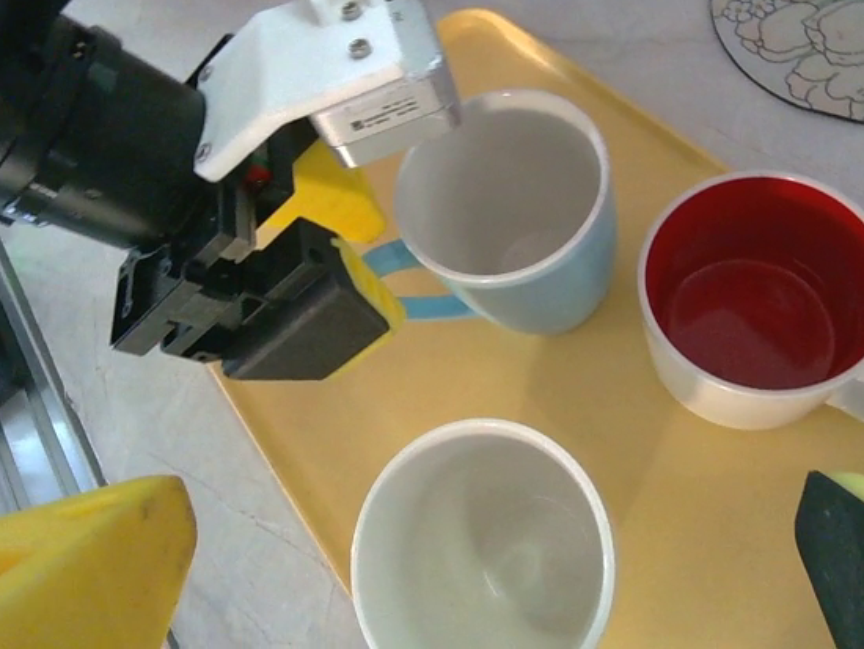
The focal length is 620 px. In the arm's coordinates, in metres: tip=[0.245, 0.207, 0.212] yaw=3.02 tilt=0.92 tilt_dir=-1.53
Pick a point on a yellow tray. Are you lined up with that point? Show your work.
Yellow tray: at (682, 492)
Going straight down, the gripper lands at: (594, 542)
Gap right in the picture ≈ 0.040 m
Gap up in the picture ≈ 0.019 m
Picture right, in the arm's axes = (cos(yaw), sin(yaw)) = (cos(3.02), sin(3.02)) = (-0.993, 0.121)
Picture up, in the arm's axes = (-sin(yaw), cos(yaw)) = (-0.121, -0.993)
Move = gap right × picture right + gap up × picture up = 0.040 × (-0.993, 0.121) + 0.019 × (-0.121, -0.993) = (-0.042, -0.014) m
Target = tip + move = (0.245, 0.207) + (-0.042, -0.014) = (0.203, 0.193) m
Distance to move = √((-0.042)² + (-0.014)²) = 0.044 m
Lined up (within 0.02 m)? 0.044 ≥ 0.02, so no
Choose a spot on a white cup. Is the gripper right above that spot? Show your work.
White cup: at (486, 555)
Going straight down, the gripper lands at: (594, 542)
Gap right in the picture ≈ -0.047 m
Gap up in the picture ≈ -0.005 m
Picture right, in the arm's axes = (cos(yaw), sin(yaw)) = (cos(3.02), sin(3.02)) = (-0.993, 0.121)
Picture up, in the arm's axes = (-sin(yaw), cos(yaw)) = (-0.121, -0.993)
Move = gap right × picture right + gap up × picture up = -0.047 × (-0.993, 0.121) + (-0.005) × (-0.121, -0.993) = (0.047, -0.001) m
Target = tip + move = (0.245, 0.207) + (0.047, -0.001) = (0.292, 0.206) m
Distance to move = √(0.047² + (-0.001)²) = 0.047 m
Lined up (within 0.02 m)? 0.047 ≥ 0.02, so no
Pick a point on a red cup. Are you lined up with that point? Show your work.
Red cup: at (768, 278)
Going straight down, the gripper lands at: (594, 542)
Gap right in the picture ≈ 0.090 m
Gap up in the picture ≈ 0.110 m
Picture right, in the arm's axes = (cos(yaw), sin(yaw)) = (cos(3.02), sin(3.02)) = (-0.993, 0.121)
Picture up, in the arm's axes = (-sin(yaw), cos(yaw)) = (-0.121, -0.993)
Move = gap right × picture right + gap up × picture up = 0.090 × (-0.993, 0.121) + 0.110 × (-0.121, -0.993) = (-0.103, -0.098) m
Target = tip + move = (0.245, 0.207) + (-0.103, -0.098) = (0.142, 0.109) m
Distance to move = √((-0.103)² + (-0.098)²) = 0.142 m
Lined up (within 0.02 m)? 0.142 ≥ 0.02, so no
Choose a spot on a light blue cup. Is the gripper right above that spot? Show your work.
Light blue cup: at (509, 209)
Going straight down, the gripper lands at: (594, 542)
Gap right in the picture ≈ -0.023 m
Gap up in the picture ≈ 0.140 m
Picture right, in the arm's axes = (cos(yaw), sin(yaw)) = (cos(3.02), sin(3.02)) = (-0.993, 0.121)
Picture up, in the arm's axes = (-sin(yaw), cos(yaw)) = (-0.121, -0.993)
Move = gap right × picture right + gap up × picture up = -0.023 × (-0.993, 0.121) + 0.140 × (-0.121, -0.993) = (0.006, -0.142) m
Target = tip + move = (0.245, 0.207) + (0.006, -0.142) = (0.251, 0.065) m
Distance to move = √(0.006² + (-0.142)²) = 0.142 m
Lined up (within 0.02 m)? 0.142 ≥ 0.02, so no
